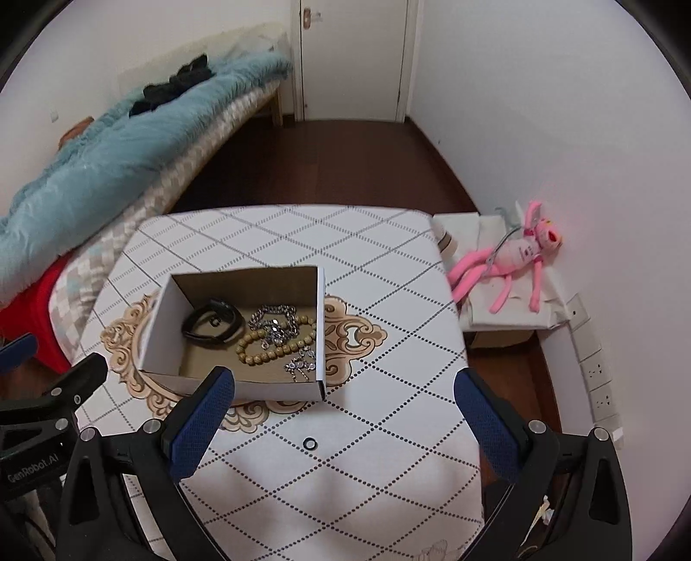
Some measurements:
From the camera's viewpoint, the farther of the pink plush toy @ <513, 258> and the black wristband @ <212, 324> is the pink plush toy.
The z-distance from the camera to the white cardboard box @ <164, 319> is 23.7 cm.
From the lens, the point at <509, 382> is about 68.0 cm away.
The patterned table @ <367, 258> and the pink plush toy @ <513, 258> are 53.0 cm apart.
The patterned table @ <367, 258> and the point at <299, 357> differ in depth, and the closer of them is the point at <299, 357>.
